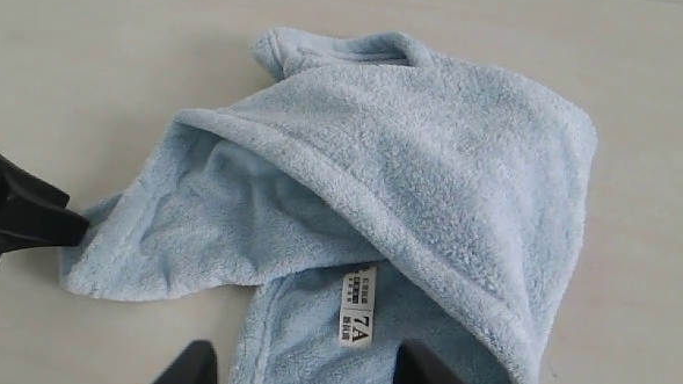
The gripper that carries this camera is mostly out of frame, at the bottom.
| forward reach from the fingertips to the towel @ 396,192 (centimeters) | 22.5 |
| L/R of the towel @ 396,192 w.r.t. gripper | right |
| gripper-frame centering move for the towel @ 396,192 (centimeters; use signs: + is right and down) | 5.4, 2.6 |
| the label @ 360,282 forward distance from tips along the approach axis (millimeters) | 227 |
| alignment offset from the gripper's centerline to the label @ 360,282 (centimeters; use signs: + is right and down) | 3.5, 8.7 |
